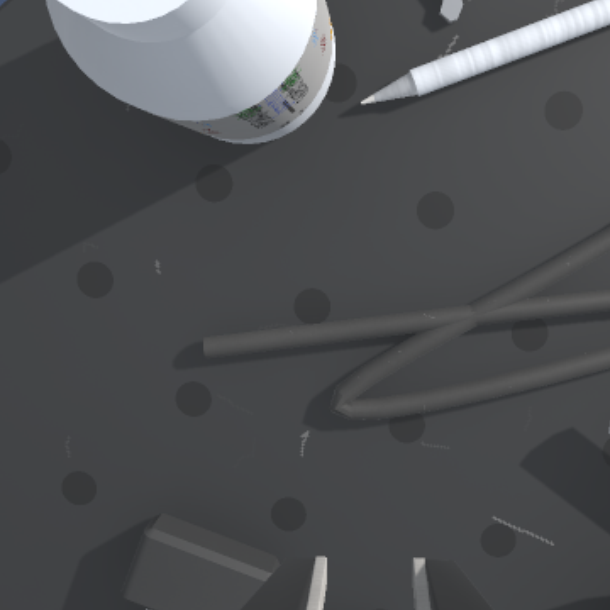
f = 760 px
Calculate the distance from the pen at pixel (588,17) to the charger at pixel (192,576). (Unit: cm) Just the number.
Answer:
18.2
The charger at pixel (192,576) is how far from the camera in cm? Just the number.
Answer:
21.3
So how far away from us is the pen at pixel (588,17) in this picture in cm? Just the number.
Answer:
19.0
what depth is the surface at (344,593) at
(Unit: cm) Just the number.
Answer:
22.4
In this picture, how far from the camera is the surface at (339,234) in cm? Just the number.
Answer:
21.0
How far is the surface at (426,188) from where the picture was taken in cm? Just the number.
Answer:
20.6
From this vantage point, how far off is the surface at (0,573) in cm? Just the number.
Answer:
23.4
